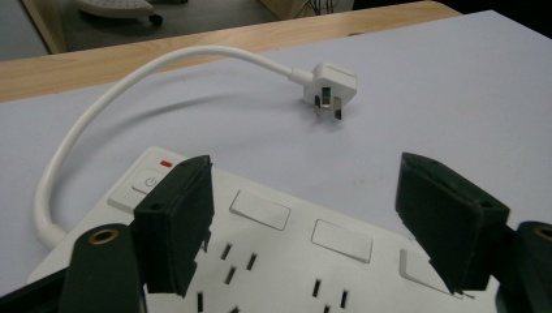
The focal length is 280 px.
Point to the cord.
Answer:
(87, 116)

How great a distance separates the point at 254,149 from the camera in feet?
0.68

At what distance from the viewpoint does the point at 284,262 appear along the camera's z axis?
13.0 centimetres

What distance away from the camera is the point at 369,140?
225 millimetres

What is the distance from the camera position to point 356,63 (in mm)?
297

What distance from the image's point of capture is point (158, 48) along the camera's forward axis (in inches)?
12.36

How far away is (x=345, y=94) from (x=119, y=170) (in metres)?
0.17

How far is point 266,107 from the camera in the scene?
23.7 cm

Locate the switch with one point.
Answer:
(149,180)

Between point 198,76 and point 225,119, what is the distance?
0.200 feet

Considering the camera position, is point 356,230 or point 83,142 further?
point 83,142

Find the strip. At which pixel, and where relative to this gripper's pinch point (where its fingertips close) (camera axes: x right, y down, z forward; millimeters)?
[274,240], offset (-11, 33, 23)

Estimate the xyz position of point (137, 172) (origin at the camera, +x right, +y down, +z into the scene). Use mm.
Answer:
(-74, 9, 151)

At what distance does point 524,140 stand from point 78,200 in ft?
1.14

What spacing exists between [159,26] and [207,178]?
174.5cm

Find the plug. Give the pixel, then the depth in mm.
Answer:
(330,84), 213 mm

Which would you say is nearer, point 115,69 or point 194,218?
point 194,218

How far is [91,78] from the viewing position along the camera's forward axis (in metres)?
0.27

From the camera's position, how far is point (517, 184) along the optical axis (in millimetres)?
212

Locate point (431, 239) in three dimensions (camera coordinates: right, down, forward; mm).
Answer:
(45, 24, 81)

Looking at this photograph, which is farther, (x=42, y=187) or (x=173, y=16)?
(x=173, y=16)
